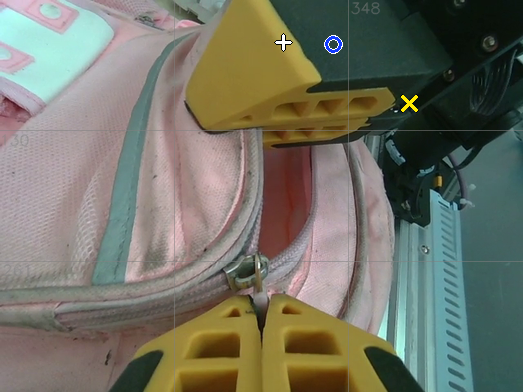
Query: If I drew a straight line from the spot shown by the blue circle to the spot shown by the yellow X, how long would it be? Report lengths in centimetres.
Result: 3.9 cm.
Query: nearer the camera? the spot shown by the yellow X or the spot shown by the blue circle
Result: The spot shown by the blue circle.
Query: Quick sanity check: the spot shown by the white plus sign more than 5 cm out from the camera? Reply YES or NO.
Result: YES.
